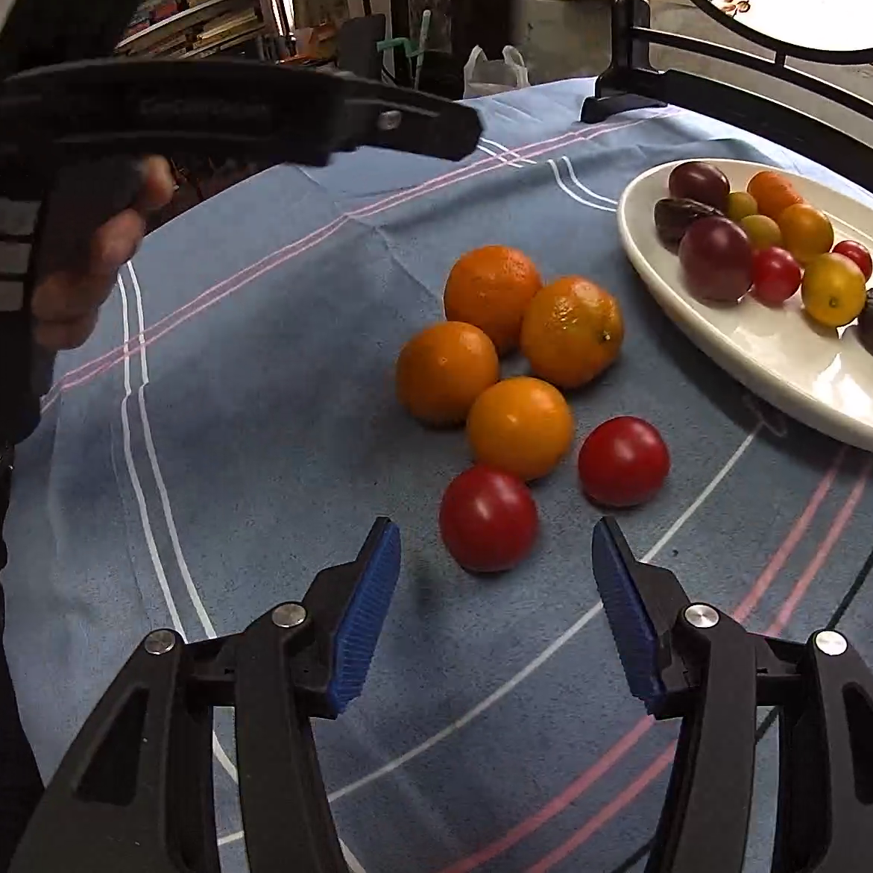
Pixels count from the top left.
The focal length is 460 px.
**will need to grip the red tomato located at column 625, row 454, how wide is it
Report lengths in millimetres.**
about 31 millimetres

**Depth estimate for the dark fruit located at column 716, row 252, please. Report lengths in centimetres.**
about 18.7 centimetres

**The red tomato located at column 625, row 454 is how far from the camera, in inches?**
about 5.6 inches

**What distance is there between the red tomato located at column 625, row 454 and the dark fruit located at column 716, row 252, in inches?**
about 4.5 inches

